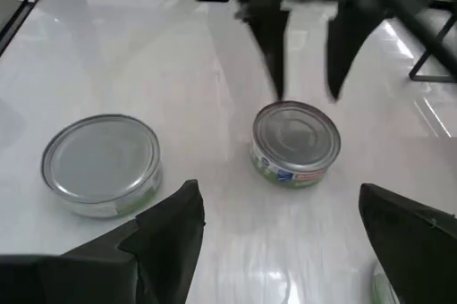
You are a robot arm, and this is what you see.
To be in line with the can at <100, 156>, the fingertips should slide 138mm to the left.
The approach depth from the fingertips to the can at <100, 156> is about 115mm.
